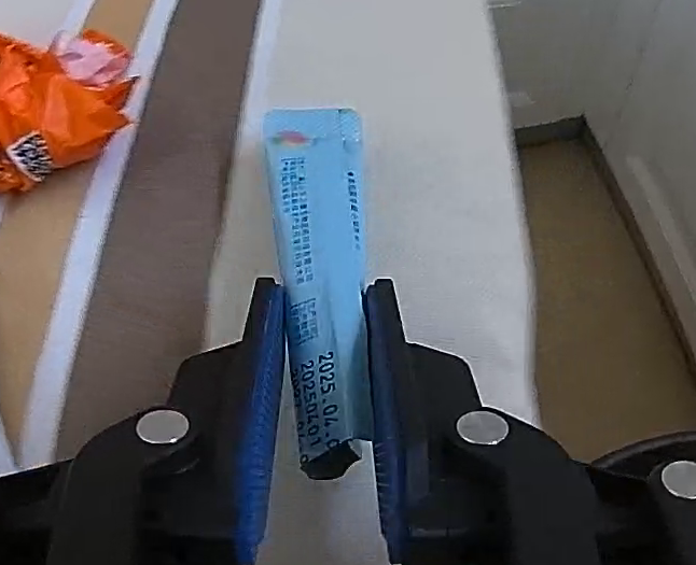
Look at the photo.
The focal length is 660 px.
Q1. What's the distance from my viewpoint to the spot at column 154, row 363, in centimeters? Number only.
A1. 13.9

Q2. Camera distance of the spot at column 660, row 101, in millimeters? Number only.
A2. 658

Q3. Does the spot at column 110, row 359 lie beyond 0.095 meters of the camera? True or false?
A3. True

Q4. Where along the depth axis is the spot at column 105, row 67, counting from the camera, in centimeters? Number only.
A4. 15.0

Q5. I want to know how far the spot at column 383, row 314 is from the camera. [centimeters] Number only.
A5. 11.4

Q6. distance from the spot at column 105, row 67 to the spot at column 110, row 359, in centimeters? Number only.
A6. 7.1

